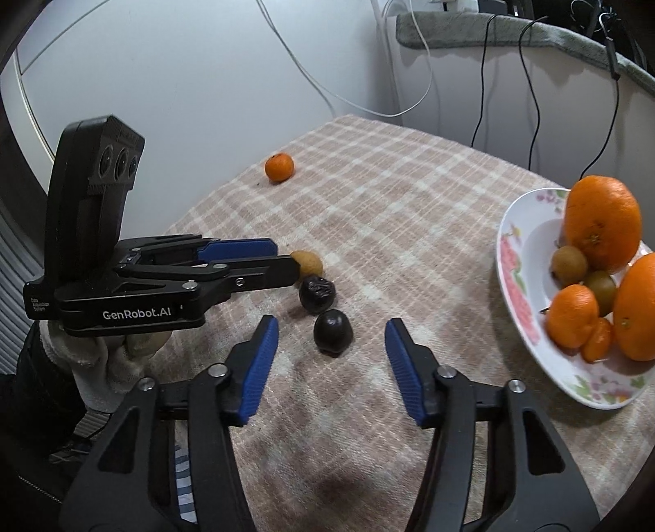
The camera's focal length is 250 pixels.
- Is the 0.013 m opening of the gripper wide enough for the smoother dark fruit at <333, 330>?
= no
- Toward the flowered plate at <516, 287>: must the smoother dark fruit at <333, 330> shift left or right in the frame?
= right
